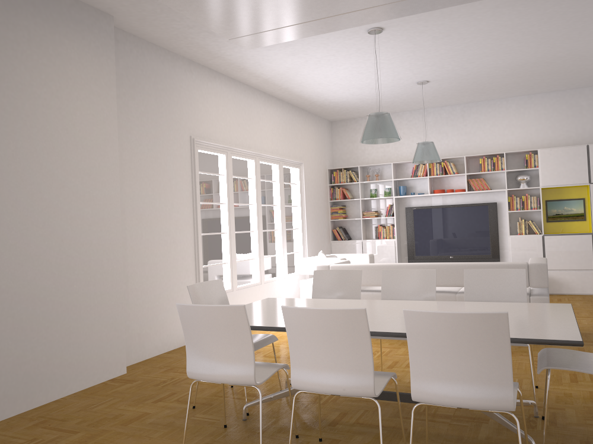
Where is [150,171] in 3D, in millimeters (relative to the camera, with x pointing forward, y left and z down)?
(5816, 1613, -562)

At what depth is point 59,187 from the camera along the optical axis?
4.49 metres

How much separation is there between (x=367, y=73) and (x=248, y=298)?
367 cm

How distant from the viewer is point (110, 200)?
5.01 meters

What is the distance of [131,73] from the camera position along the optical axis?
5597 millimetres

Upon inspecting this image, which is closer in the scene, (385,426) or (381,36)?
(385,426)

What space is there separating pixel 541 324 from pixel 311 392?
1.38 metres

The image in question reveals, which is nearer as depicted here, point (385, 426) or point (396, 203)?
point (385, 426)

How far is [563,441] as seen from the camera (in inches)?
124

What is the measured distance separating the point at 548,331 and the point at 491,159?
7.15 m

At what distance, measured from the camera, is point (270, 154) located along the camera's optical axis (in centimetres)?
836

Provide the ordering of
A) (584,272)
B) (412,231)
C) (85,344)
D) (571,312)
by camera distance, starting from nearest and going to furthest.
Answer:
(571,312) → (85,344) → (584,272) → (412,231)

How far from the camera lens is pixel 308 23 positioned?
509cm

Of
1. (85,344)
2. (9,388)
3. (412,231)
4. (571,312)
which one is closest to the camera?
(571,312)

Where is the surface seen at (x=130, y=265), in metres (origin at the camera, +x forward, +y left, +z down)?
(5.48, 1.72, 0.45)

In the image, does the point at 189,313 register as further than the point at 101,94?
No

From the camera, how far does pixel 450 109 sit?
9.93 metres

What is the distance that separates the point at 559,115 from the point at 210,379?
839 cm

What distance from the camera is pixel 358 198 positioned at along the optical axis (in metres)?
10.6

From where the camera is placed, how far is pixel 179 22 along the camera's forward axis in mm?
5382

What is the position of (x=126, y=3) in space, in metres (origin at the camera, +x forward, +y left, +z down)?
(4.87, 1.59, -2.04)

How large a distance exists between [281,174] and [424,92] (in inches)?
109

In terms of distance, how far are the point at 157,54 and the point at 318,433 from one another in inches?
178
